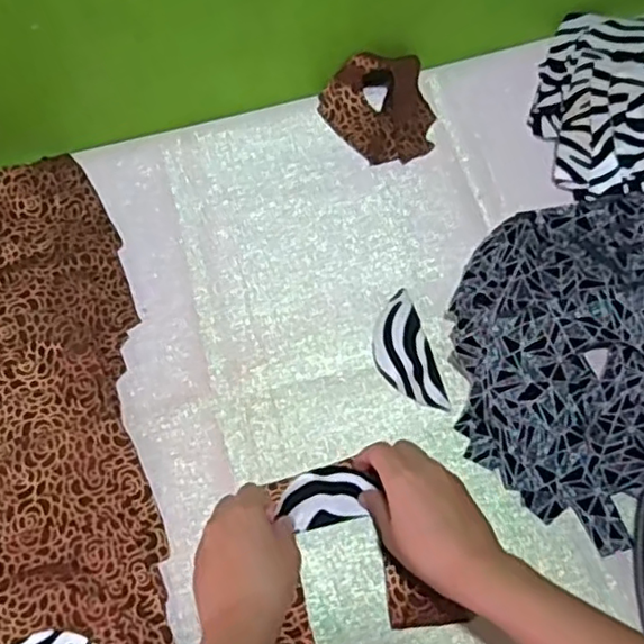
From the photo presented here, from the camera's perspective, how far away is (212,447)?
56.6 cm

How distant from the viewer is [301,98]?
26.88 inches

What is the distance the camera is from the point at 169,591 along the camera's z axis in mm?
527

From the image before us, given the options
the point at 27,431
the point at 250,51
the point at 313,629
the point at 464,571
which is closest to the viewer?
the point at 464,571

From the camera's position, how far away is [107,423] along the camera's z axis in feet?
1.868

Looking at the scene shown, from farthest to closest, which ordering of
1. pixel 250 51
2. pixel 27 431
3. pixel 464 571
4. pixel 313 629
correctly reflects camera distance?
pixel 250 51 → pixel 27 431 → pixel 313 629 → pixel 464 571

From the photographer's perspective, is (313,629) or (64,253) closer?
(313,629)

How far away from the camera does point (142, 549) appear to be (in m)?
0.535

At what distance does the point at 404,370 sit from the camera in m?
0.581

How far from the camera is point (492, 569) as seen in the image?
17.34 inches

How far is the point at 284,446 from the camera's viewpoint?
56.7cm

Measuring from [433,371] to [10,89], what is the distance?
42.7 cm

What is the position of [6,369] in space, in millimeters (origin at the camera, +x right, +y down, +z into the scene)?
(-263, 39, 581)

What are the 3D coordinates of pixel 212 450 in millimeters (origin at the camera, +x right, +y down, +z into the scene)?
(-87, 100, 566)

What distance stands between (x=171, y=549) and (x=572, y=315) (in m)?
0.355

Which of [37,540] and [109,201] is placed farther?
[109,201]

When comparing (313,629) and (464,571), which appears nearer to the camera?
(464,571)

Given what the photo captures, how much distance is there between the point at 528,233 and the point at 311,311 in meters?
0.190

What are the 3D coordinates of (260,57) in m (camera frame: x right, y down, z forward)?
(-0.056, -0.235, 0.629)

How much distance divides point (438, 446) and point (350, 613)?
13.7 cm

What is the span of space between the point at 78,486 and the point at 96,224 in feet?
0.773

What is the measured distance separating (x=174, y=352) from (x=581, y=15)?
0.486 meters

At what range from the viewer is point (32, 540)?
0.534m
